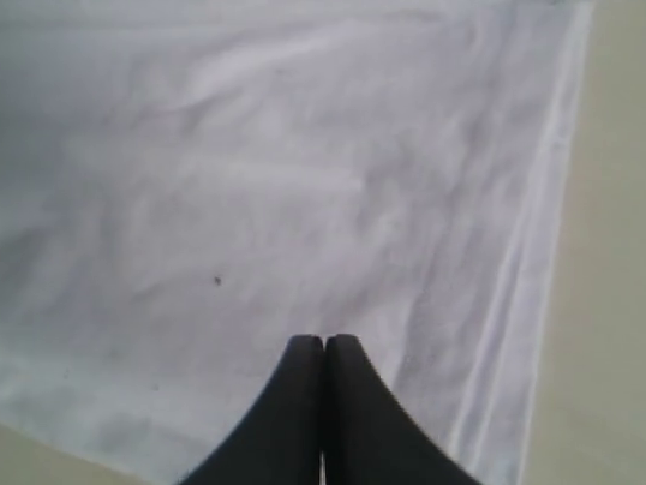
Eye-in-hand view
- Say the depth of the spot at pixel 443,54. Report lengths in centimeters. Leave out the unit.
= 19.7
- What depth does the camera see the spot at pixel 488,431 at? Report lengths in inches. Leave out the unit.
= 7.2
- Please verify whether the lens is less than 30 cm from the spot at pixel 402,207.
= Yes
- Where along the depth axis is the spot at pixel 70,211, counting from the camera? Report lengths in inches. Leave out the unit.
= 8.5
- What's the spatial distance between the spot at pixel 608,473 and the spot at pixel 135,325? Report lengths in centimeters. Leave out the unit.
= 15.7
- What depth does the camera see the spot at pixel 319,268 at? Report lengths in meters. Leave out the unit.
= 0.196
